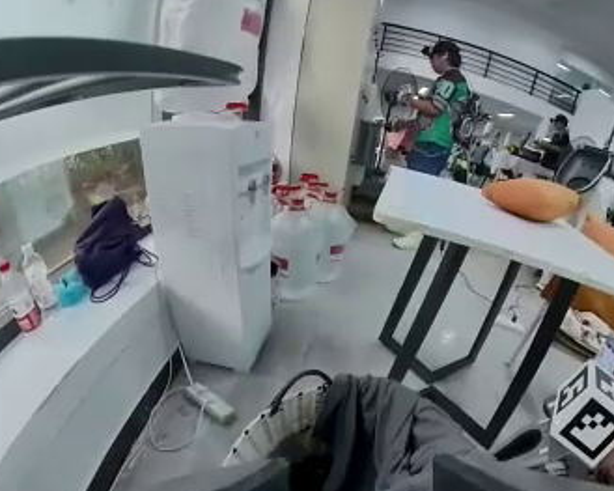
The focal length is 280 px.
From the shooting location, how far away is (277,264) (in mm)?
1385

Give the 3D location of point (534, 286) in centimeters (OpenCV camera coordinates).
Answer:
(192.2, 25.1, 191.6)

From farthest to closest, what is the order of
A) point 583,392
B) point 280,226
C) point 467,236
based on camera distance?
point 280,226
point 467,236
point 583,392

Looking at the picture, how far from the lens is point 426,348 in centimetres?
117.1

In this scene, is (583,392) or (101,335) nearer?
(583,392)

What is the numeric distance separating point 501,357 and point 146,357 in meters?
1.564

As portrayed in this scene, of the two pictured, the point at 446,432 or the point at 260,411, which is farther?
the point at 260,411

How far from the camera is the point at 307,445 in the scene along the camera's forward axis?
559 millimetres

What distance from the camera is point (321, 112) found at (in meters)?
1.949

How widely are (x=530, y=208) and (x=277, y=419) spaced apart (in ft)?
2.642

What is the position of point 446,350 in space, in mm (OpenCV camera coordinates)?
(664, 480, 1163)

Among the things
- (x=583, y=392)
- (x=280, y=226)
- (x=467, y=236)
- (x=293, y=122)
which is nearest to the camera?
(x=583, y=392)

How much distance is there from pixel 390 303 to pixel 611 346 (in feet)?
3.607

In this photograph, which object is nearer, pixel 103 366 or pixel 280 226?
pixel 103 366

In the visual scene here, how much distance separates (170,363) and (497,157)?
4.936 meters

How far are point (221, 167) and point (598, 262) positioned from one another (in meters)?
0.915

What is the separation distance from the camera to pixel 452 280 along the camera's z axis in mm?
610

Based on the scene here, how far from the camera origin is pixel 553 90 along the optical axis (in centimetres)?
409.7

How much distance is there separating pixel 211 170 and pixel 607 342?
134.2 cm

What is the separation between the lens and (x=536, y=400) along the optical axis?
0.883m

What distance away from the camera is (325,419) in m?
0.519

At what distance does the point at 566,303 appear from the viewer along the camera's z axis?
0.510 meters

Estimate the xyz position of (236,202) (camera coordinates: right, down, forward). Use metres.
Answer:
(-0.188, -0.116, 0.776)
